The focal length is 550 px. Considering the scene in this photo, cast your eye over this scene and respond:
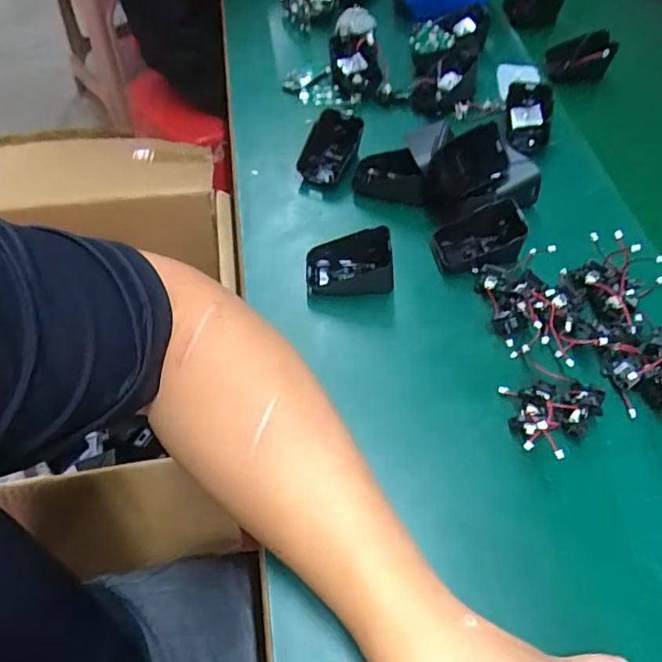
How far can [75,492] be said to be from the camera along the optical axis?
48.4 cm

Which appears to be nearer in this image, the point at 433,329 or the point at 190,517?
the point at 433,329

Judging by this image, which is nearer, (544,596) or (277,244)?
(544,596)

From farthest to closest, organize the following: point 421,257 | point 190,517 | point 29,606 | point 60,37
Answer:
1. point 60,37
2. point 190,517
3. point 421,257
4. point 29,606

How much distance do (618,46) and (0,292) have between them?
618 mm

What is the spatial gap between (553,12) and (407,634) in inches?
27.78

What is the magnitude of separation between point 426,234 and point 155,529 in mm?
376

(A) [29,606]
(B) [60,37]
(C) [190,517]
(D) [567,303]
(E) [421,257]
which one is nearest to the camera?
(A) [29,606]

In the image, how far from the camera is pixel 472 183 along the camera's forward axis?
43.4 cm

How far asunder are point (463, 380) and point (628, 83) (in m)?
0.426

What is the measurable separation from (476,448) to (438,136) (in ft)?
0.867

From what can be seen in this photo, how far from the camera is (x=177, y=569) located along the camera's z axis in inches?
20.83

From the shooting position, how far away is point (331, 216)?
0.486 meters

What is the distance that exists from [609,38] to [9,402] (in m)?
0.632

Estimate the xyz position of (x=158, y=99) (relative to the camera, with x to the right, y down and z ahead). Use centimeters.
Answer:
(-34.5, -46.2, 108.8)

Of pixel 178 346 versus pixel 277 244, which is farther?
pixel 277 244

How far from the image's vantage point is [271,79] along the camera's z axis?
58.8cm

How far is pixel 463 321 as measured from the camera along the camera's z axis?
1.375 feet

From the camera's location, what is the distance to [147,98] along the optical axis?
1.122 meters

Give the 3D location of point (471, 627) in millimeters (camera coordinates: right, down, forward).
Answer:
(67, 141, 260)

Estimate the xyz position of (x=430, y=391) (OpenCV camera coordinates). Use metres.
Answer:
(0.072, 0.044, 0.393)

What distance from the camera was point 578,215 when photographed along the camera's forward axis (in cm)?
48.5

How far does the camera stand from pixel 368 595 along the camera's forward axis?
263mm
